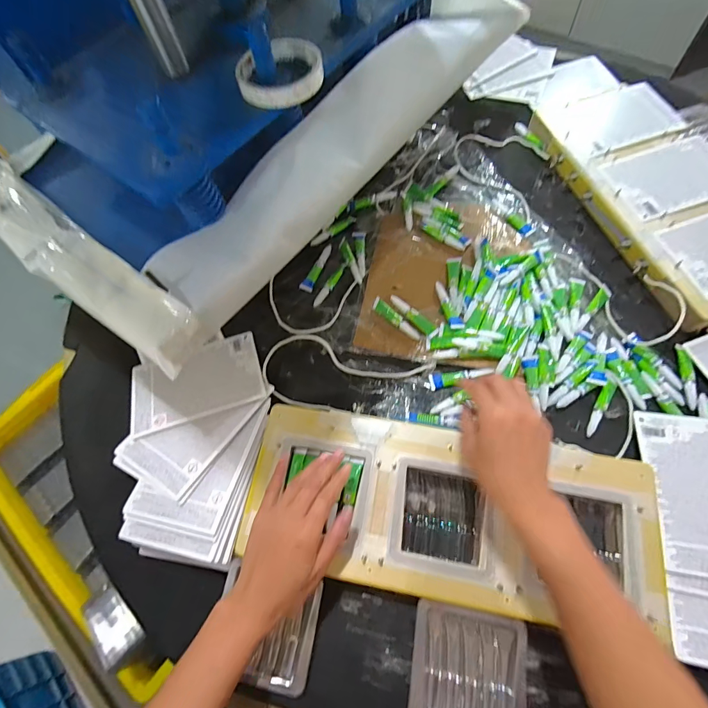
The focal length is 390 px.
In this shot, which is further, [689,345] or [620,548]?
[689,345]

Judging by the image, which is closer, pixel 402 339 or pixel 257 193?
pixel 257 193

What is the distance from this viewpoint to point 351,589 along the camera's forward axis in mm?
421

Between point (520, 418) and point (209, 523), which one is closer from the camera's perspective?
point (520, 418)

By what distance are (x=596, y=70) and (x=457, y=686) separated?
0.972m

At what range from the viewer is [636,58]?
1880 millimetres

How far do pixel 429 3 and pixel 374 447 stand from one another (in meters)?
0.581

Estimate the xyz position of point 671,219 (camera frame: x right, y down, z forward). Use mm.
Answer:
(437, -185, 530)

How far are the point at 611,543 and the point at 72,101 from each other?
739 mm

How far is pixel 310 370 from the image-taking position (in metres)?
0.529

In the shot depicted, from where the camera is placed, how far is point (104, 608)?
1.722 feet

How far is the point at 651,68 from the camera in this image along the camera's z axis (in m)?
1.841

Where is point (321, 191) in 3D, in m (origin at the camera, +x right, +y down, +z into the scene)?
(-0.038, -0.188, 0.444)

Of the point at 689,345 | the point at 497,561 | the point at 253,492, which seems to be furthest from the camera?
the point at 689,345

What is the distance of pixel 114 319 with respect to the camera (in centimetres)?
39.7

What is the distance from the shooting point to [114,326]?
0.395 metres

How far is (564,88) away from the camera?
2.298ft

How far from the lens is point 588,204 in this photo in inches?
22.89

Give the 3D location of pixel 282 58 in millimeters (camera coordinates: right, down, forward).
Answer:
(-78, -322, 420)

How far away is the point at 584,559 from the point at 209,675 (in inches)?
12.16

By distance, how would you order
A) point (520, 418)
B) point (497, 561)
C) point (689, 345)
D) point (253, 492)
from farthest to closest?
point (689, 345), point (253, 492), point (497, 561), point (520, 418)

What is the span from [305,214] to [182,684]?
0.446 metres

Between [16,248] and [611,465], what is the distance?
2.327 feet
